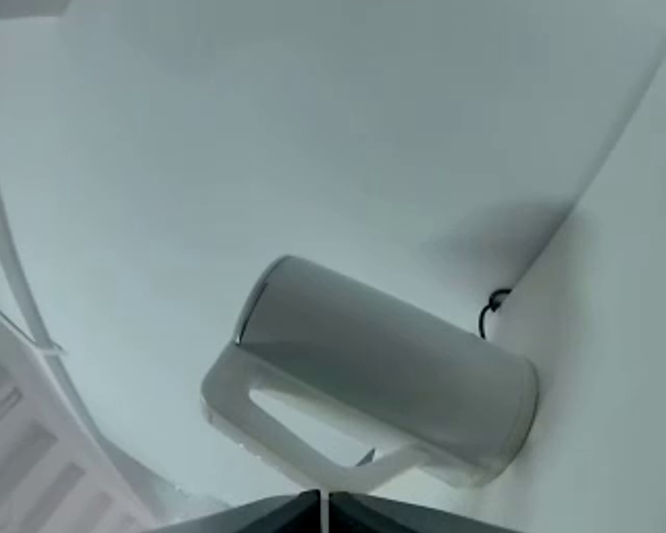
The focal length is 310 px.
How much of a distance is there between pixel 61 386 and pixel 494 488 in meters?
1.790

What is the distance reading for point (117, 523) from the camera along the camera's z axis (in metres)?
3.049

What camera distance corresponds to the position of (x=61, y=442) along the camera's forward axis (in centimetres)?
263.4

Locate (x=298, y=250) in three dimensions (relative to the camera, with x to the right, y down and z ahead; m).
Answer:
(-0.048, -0.023, 0.449)

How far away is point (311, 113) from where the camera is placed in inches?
14.28

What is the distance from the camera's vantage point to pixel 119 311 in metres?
0.703

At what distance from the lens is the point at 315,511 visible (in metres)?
0.082

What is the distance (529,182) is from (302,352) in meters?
0.290

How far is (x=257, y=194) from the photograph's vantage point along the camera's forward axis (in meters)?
0.432

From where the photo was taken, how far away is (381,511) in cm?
7.3

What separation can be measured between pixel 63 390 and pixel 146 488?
178.0 centimetres

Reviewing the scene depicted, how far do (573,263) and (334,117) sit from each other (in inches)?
11.36

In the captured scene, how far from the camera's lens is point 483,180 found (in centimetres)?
32.6

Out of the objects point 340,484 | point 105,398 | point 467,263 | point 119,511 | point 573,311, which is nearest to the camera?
point 340,484

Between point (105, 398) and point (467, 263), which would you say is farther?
point (105, 398)

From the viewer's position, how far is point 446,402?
0.686 ft

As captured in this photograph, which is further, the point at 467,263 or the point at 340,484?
the point at 467,263

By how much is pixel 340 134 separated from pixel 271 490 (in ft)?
3.842

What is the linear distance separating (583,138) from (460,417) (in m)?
0.297

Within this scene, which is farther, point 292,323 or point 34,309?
point 34,309

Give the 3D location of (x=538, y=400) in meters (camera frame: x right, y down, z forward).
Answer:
(0.166, 0.100, 0.210)

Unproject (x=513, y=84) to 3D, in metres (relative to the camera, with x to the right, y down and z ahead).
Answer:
(0.173, -0.185, 0.278)

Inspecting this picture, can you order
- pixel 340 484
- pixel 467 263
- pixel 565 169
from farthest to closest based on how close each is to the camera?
pixel 467 263
pixel 565 169
pixel 340 484
